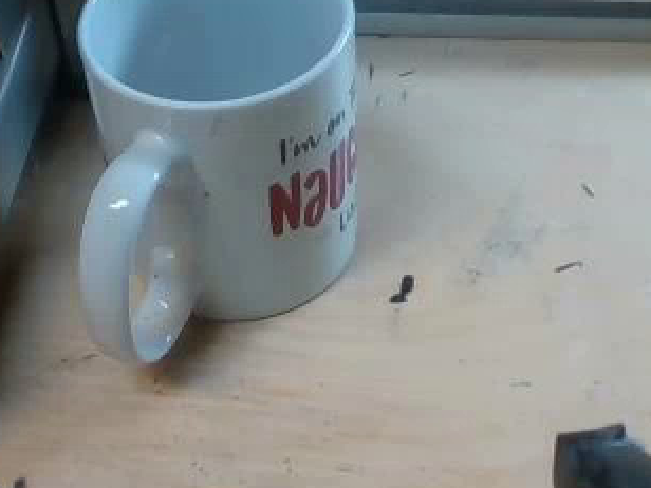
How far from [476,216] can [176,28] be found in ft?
0.40

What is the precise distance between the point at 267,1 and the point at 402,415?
137mm

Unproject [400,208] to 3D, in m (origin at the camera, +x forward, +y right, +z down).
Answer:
(0.453, 0.026, -0.013)

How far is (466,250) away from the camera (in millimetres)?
439

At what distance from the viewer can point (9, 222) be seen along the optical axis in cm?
45.5

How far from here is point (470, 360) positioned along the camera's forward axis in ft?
1.34

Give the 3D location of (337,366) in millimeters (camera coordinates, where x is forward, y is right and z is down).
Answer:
(407, 4, 39)

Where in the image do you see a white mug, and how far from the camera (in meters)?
(229,136), 0.359 meters

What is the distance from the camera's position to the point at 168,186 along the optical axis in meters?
0.36

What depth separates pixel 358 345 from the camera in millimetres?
413

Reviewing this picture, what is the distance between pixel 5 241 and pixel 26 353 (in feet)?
0.17

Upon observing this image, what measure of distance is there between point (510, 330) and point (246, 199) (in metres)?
0.10

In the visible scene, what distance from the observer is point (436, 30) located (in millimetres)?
515

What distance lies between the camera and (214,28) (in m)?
0.42

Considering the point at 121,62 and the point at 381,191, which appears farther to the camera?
the point at 381,191

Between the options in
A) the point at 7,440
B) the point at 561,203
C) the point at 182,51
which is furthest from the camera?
the point at 561,203

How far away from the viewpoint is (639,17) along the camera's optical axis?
50.4 cm

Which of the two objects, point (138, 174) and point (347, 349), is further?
point (347, 349)
